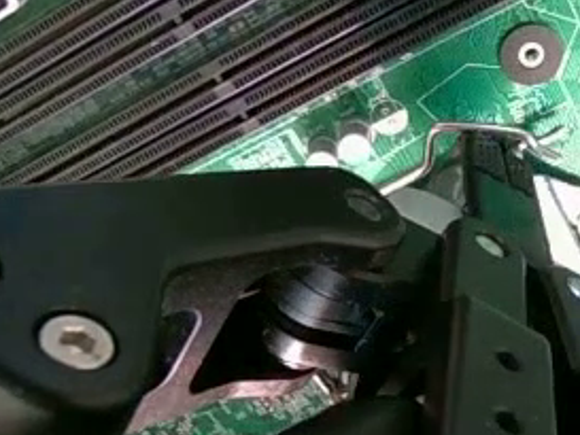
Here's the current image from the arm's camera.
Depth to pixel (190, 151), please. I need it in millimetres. 165
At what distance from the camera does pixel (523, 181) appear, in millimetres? 148
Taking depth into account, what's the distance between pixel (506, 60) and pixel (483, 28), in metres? 0.007
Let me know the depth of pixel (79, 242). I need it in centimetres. 8.7
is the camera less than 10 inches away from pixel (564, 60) yes
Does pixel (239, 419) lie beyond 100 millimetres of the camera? yes
